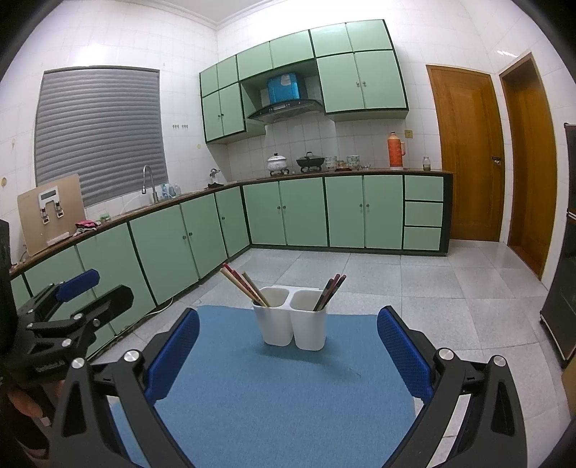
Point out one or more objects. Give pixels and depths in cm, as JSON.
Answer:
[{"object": "white two-compartment utensil holder", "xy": [293, 319], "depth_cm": 42.1}, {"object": "blue mat", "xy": [281, 392], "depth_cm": 35.0}]

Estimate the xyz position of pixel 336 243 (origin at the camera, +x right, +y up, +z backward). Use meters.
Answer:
(0.487, 0.014, -2.194)

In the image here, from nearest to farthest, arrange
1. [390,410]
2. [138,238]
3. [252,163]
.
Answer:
[390,410]
[138,238]
[252,163]

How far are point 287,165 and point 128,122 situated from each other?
1828 mm

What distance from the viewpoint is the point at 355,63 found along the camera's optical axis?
1.484 m

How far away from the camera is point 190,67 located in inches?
78.83

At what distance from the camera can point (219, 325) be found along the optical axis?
56.5 centimetres

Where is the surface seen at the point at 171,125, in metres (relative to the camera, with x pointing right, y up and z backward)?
(-1.329, 1.363, -1.991)

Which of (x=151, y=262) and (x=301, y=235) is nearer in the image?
(x=151, y=262)

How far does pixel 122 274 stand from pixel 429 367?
167.1 cm

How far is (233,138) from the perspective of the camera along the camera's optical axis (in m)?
2.539

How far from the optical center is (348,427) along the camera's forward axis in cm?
25.8

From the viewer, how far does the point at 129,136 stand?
5.078ft

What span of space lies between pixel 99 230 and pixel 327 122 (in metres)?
2.469

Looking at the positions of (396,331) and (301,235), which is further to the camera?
(301,235)

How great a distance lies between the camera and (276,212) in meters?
2.350

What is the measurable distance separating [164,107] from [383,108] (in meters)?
2.299

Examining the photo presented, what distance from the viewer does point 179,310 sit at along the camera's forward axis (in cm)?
152.3
